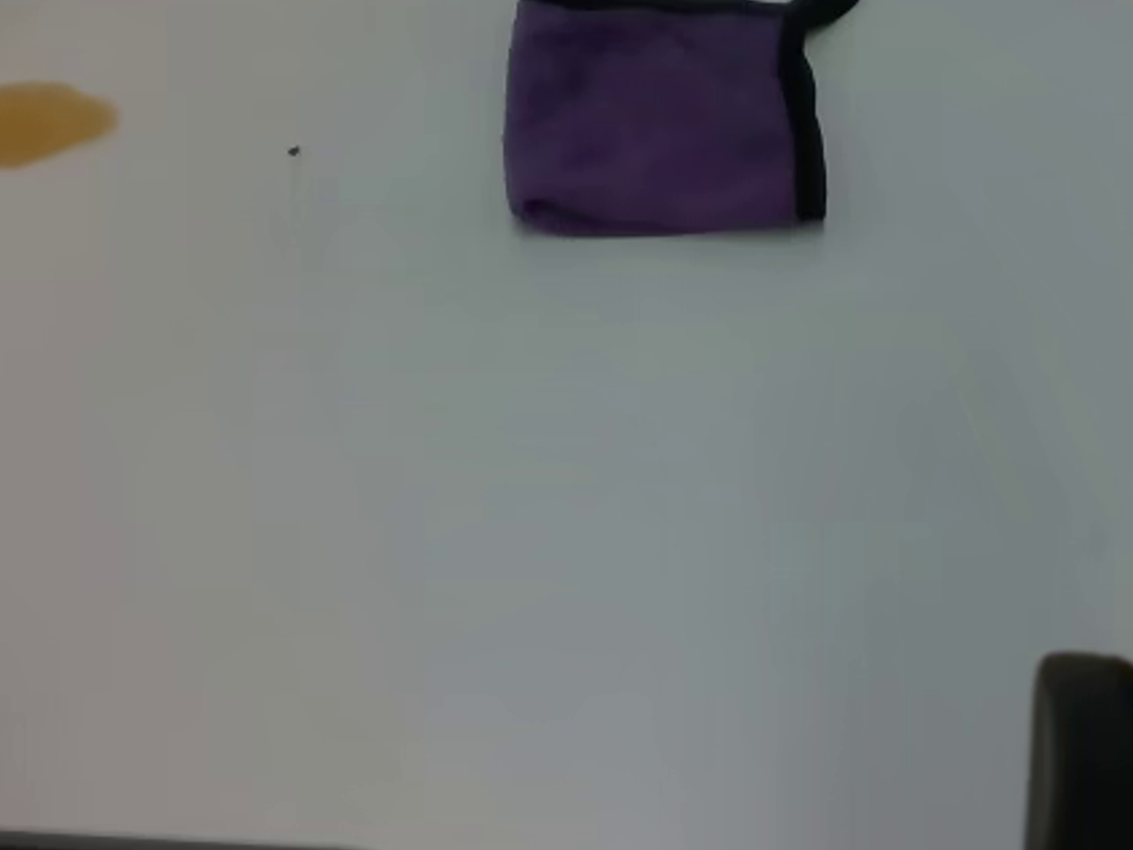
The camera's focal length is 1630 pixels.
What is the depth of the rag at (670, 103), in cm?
58.6
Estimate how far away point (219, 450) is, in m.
0.525
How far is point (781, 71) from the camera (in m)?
0.599
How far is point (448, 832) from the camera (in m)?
0.462
